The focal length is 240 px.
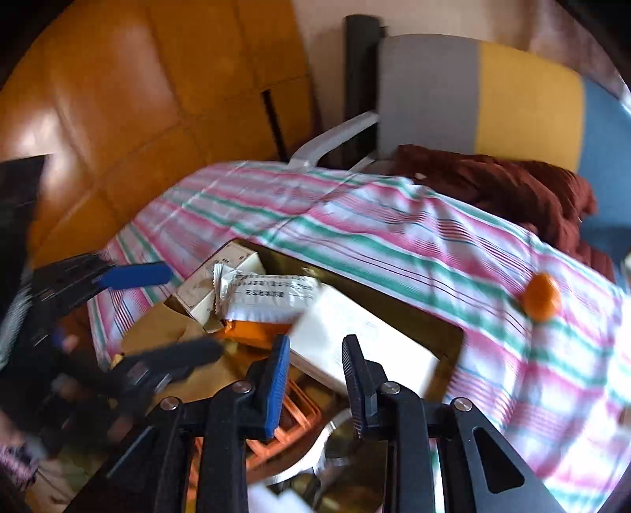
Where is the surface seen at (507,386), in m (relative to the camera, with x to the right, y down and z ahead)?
(0.177, 0.101, 0.152)

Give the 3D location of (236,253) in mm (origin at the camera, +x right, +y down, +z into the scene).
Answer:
(-86, -26, 256)

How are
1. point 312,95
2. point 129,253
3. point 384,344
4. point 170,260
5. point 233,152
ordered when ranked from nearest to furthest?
point 384,344 < point 170,260 < point 129,253 < point 233,152 < point 312,95

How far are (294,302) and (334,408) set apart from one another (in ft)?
0.297

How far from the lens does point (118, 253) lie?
0.434m

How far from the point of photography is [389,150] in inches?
31.71

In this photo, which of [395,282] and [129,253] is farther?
[129,253]

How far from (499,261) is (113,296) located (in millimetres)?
613

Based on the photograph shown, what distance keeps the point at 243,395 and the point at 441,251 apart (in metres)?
0.263

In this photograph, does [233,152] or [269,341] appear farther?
[233,152]

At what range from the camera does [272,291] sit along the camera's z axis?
0.655 feet

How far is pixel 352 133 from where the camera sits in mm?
671

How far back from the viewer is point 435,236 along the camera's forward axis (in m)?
0.271

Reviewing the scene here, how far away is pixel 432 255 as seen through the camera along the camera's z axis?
0.258 metres

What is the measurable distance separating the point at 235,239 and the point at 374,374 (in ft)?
0.787

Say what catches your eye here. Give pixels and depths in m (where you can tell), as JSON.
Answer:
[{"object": "small orange fruit", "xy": [542, 296]}, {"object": "silver packet", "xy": [272, 296], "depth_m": 0.198}, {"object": "brown open container", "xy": [454, 332], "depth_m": 0.159}]

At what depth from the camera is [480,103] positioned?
1.535 ft

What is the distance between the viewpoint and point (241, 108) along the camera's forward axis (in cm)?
79.3
